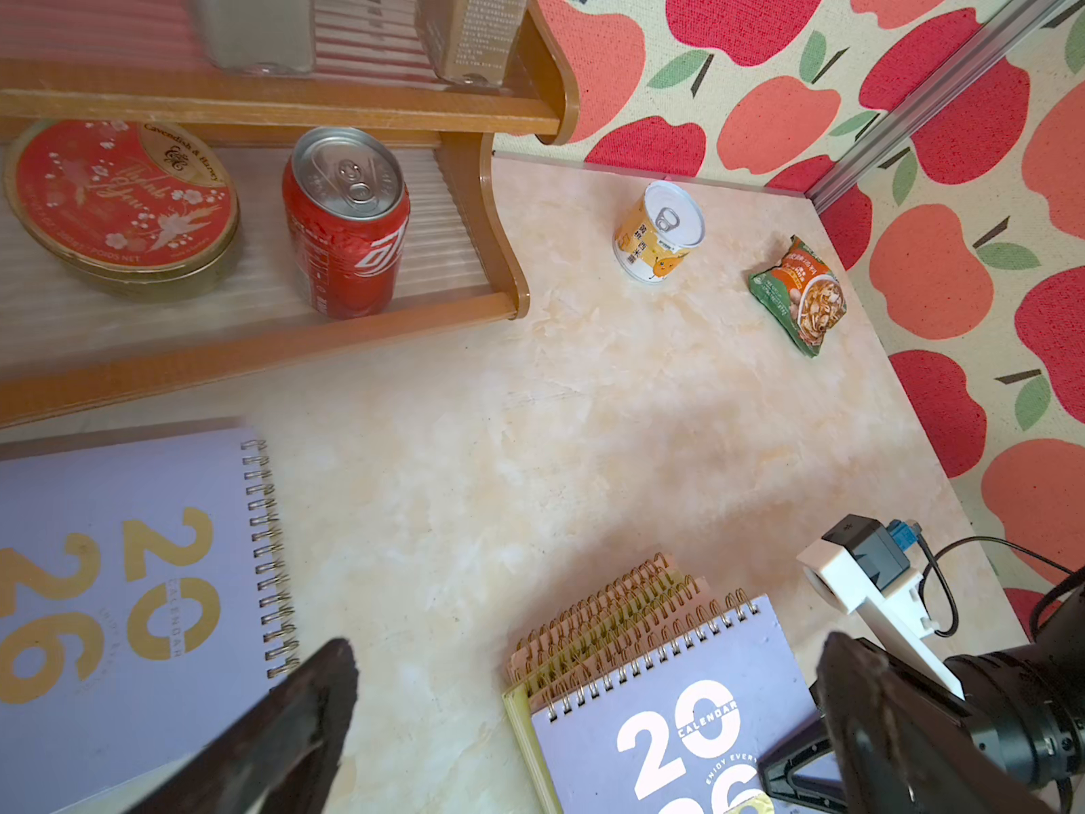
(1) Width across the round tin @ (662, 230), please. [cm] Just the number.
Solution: 6.9
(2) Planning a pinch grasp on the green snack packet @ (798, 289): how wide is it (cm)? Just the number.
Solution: 10.8
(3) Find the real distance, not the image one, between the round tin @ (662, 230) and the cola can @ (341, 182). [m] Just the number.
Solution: 0.289
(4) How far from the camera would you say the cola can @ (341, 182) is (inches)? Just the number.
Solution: 9.4
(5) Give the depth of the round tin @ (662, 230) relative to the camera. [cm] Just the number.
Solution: 43.8
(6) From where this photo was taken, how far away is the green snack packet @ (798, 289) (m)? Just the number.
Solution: 0.559
